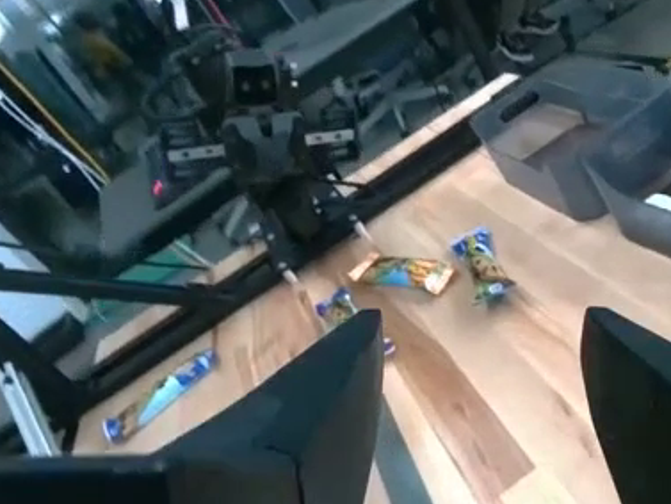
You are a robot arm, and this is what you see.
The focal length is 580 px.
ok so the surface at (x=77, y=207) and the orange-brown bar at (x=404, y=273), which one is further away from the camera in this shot the surface at (x=77, y=207)
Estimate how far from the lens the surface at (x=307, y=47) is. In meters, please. 1.256 meters
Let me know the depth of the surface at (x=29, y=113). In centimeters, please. 367.6 centimeters
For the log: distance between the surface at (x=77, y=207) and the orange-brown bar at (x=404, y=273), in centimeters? 363.9 centimeters
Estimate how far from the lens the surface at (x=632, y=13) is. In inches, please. 118.6 inches
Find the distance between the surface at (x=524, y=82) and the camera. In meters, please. 0.658 meters
